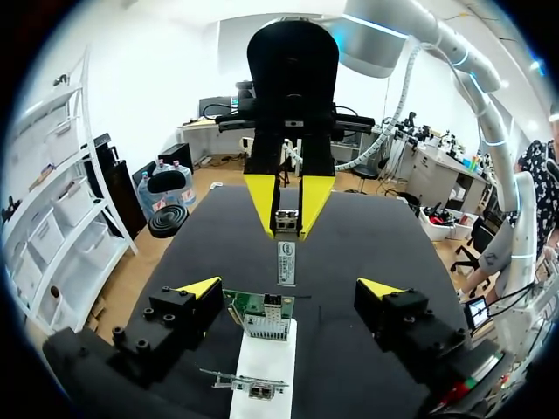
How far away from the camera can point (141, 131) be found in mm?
1504

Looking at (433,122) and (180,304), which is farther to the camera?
(433,122)

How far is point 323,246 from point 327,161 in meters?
0.305

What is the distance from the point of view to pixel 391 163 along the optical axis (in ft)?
7.763

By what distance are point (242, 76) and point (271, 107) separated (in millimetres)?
3051

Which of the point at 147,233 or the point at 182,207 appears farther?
the point at 147,233

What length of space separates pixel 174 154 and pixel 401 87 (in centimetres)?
342.7

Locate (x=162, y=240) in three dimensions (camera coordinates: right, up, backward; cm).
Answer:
(-115.9, -24.9, -139.1)

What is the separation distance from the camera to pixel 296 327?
252 millimetres

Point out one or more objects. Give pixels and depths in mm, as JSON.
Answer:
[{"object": "optical module", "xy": [287, 263], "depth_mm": 121}]

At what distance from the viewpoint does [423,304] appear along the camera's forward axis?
2.41 inches

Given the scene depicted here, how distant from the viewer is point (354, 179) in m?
2.539

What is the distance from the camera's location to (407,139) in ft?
5.549

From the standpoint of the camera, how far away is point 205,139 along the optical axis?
2924 mm

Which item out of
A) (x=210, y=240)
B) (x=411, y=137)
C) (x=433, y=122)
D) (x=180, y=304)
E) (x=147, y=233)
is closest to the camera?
(x=180, y=304)

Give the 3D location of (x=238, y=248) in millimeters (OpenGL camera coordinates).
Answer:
(-109, -76, -384)

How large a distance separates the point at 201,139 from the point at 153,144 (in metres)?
1.159

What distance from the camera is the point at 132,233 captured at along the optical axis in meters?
1.313
